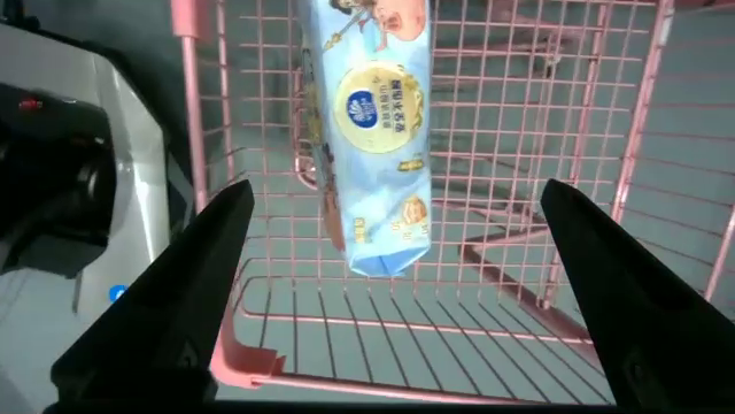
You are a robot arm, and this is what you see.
Operator: What is the Euclidean distance between the blue printed tissue pack at (368, 128) and point (167, 168)? I need it in centimeters.
Robot: 64.8
Operator: Distance of point (126, 145) relative to point (318, 60)? I need it in centimeters.
Robot: 63.3
Operator: Between point (93, 276) and the blue printed tissue pack at (368, 128), which is further from where the shot was taken?
Robot: point (93, 276)
Operator: How far away does point (167, 168) sit from the point where this was shot? I need it in centimeters.
Robot: 75.1
